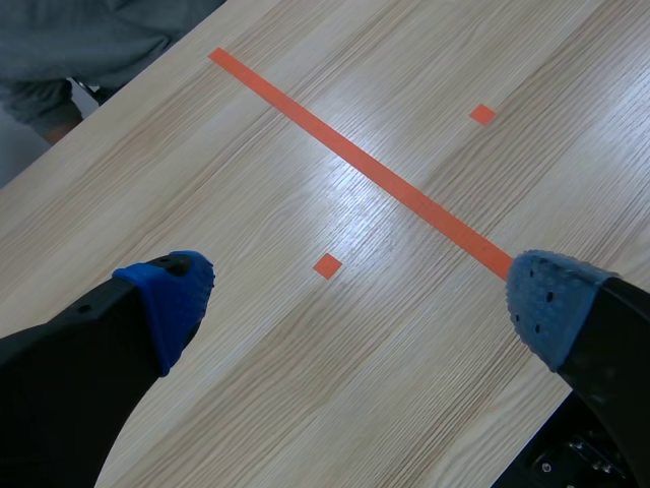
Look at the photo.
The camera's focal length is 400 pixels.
**Question:** From the camera, how far is pixel (344, 473)?
**Answer:** The depth is 11.9 in.

**Question:** Pixel (31, 425) vs pixel (261, 370): is the first one farther from the camera?
**Answer:** no

**Question:** How far from the camera would you say pixel (78, 409) is?
**Answer:** Approximately 2.7 in.

**Question:** What's the z-distance of pixel (226, 53) from the camera?
**Answer:** Its depth is about 20.1 in.

**Question:** How far would I have to move to get from pixel (78, 409) to pixel (593, 255) in a straight line?
**Answer:** Straight line: 14.3 in.

**Question:** camera to pixel (593, 255) distance pls
**Answer:** 12.7 in, roughly.

